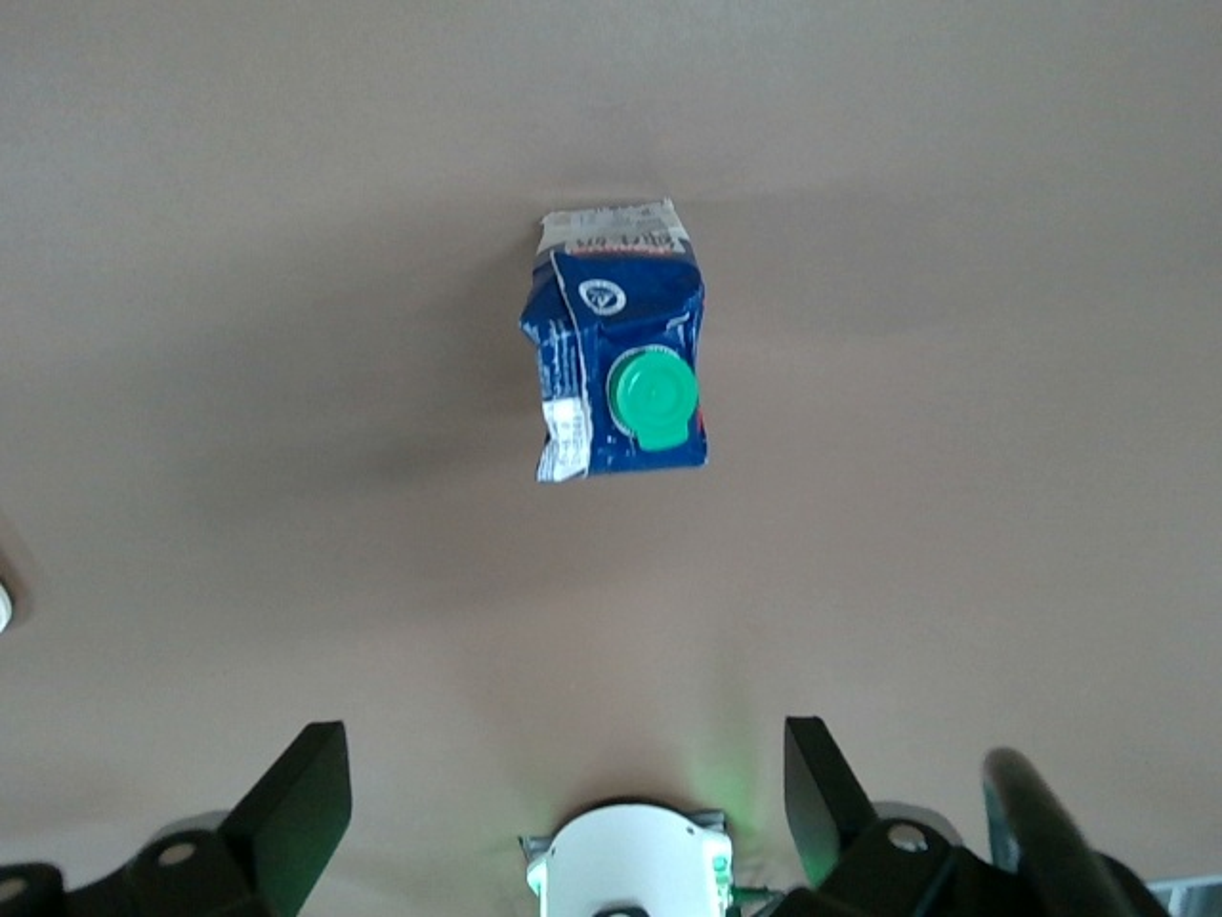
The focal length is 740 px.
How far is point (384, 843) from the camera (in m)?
0.671
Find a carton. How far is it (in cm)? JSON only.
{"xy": [623, 371], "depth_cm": 26.3}
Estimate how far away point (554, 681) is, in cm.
58.7
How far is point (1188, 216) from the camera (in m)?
0.435
